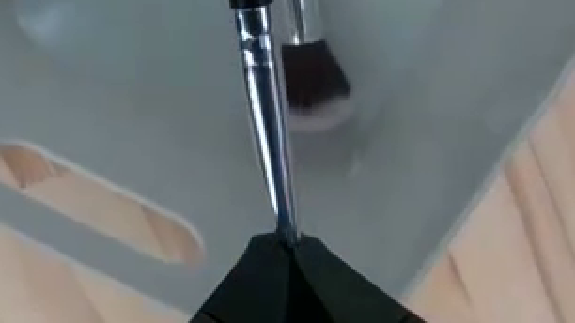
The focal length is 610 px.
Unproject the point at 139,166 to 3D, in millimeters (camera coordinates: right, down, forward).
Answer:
(-41, 1, 167)

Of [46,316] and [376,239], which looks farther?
[46,316]

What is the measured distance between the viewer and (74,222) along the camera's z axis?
0.443 feet

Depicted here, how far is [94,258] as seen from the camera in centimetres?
13.0

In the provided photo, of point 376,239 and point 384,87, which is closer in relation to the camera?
point 376,239

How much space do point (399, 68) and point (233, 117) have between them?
0.053 metres

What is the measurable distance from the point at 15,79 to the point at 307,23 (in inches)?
3.39

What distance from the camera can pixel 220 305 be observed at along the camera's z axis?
0.250 feet

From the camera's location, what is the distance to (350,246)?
157mm

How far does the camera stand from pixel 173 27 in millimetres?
186

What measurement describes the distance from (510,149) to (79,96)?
0.411ft

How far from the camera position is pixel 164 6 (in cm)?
18.4

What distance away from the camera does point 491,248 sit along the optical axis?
0.211m

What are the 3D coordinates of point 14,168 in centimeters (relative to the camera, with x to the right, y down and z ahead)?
(-10.0, 0.2, 21.4)

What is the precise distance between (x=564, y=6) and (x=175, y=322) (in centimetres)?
17.5

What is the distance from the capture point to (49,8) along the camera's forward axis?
0.186 m

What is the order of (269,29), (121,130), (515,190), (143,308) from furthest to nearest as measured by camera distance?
(143,308) > (515,190) > (121,130) > (269,29)

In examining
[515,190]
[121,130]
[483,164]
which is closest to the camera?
[483,164]

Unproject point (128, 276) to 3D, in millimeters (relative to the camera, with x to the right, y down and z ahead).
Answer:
(-35, 25, 130)

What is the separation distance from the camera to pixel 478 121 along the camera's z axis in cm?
12.9

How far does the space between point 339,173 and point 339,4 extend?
0.051m

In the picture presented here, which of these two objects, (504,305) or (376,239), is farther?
(504,305)

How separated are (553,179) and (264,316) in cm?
15.3
